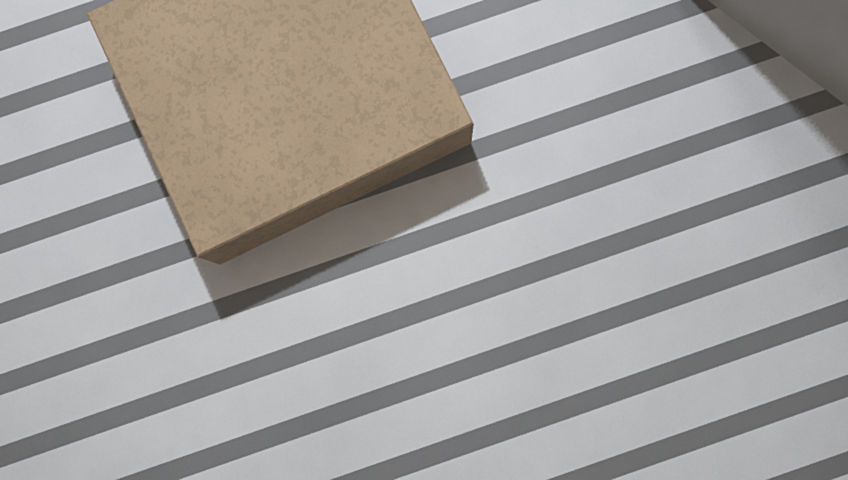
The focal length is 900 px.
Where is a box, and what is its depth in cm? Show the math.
Location: (278, 106)
Endpoints: (146, 142), (417, 12)
Apparent span = sqrt((417 - 146)**2 + (142 - 12)**2) = 301 px
Physical span ~ 12.3 cm
Distance from the camera = focal length * physical span / apparent span = 900 * 12.3 / 301 = 36.8 cm
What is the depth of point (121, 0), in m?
0.371
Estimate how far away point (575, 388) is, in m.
0.386
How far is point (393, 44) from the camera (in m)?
0.366
